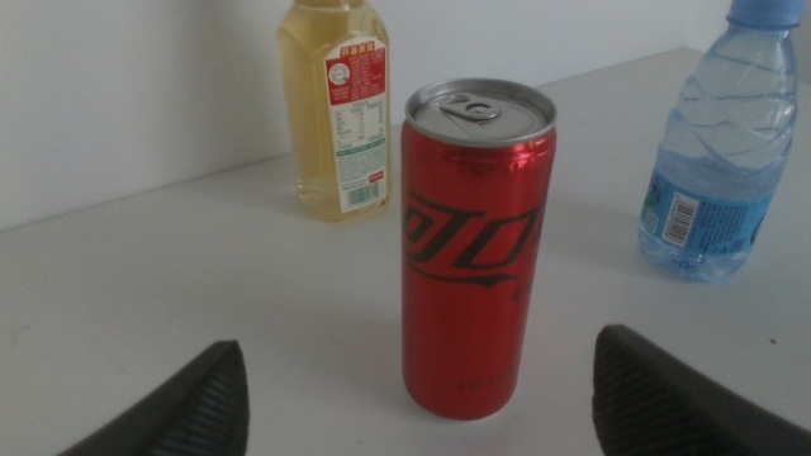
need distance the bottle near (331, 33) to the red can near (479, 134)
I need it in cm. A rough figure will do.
18 cm
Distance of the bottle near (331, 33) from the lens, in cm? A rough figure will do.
33 cm
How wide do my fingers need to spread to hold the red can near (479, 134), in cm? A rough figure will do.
5 cm
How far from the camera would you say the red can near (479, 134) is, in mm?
187 mm
